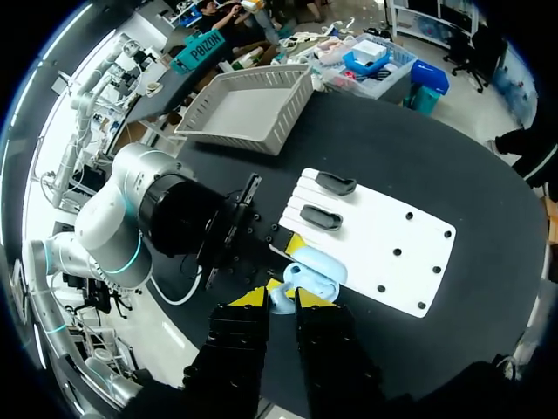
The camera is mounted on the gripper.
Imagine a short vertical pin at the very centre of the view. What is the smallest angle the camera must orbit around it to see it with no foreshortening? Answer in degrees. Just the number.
63

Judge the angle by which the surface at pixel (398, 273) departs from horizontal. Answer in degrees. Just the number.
1

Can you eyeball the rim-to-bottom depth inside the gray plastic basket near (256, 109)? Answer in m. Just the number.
0.080

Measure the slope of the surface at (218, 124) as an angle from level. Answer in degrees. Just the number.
0

